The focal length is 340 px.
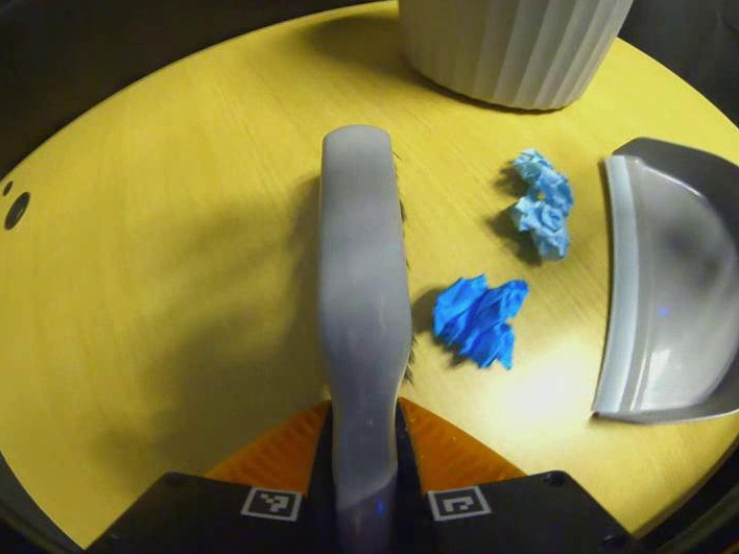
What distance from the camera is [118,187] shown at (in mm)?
186

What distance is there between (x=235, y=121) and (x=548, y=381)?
0.272 meters

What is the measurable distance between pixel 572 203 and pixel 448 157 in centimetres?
8.4

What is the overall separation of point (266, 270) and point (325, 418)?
0.297 ft

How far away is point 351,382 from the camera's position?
0.127 metres

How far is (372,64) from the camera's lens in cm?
22.3

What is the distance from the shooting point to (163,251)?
0.557 ft

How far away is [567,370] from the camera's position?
151 mm

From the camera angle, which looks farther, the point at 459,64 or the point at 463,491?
the point at 459,64

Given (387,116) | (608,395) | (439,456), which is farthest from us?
(387,116)

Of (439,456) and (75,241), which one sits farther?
(75,241)

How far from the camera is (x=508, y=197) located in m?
0.183

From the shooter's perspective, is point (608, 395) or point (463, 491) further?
point (608, 395)

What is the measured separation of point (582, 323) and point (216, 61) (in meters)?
0.386

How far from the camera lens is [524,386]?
15.0cm

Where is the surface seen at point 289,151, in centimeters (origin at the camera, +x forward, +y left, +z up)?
(19.1, 5.0, 8.9)

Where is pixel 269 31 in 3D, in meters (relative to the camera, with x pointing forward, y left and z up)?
(0.251, 0.105, 0.294)

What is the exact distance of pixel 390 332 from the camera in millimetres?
133

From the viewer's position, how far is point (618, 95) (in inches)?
8.36

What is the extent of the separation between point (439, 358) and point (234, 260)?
0.123 meters

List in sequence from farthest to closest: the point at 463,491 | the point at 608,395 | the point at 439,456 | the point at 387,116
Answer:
the point at 387,116 > the point at 608,395 > the point at 439,456 > the point at 463,491

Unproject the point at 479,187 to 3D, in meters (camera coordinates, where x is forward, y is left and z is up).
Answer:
(0.185, -0.066, 0.060)

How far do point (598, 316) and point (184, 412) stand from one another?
0.778ft
